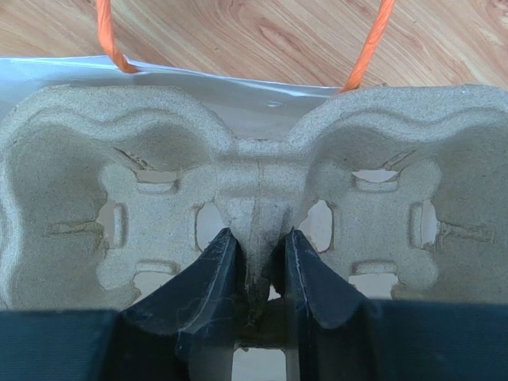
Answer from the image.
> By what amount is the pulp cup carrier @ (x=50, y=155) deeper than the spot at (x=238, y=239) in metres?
0.022 metres
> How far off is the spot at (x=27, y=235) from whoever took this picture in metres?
0.152 metres
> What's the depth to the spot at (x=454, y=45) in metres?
0.430 metres
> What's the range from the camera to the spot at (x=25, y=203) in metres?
0.151 metres
